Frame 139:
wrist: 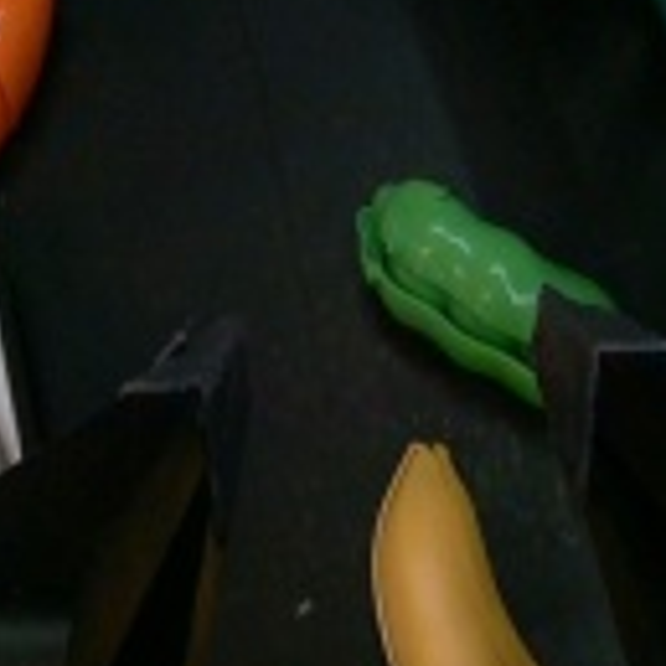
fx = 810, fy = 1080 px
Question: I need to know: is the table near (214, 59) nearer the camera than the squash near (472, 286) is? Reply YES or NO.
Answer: NO.

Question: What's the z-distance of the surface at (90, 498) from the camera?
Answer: 89 mm, roughly.

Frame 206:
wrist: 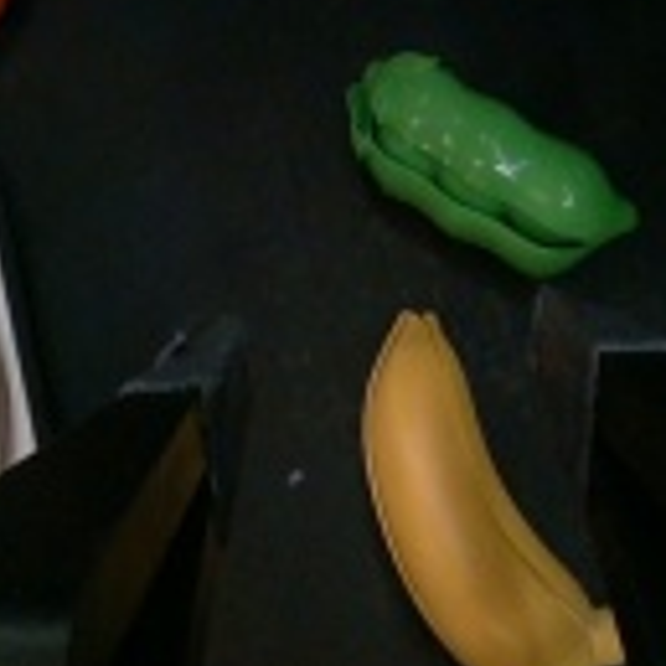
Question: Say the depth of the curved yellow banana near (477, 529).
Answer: Roughly 226 mm from the viewpoint.

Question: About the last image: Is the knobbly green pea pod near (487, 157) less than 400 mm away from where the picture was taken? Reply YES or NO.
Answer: YES.

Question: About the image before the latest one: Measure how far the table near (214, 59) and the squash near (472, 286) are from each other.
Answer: Just about 138 mm.

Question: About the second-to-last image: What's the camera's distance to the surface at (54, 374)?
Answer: The depth is 304 mm.

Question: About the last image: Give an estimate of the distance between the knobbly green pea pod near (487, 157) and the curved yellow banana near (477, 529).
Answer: Roughly 82 mm in a straight line.

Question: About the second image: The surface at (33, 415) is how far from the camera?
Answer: 257 mm or so.

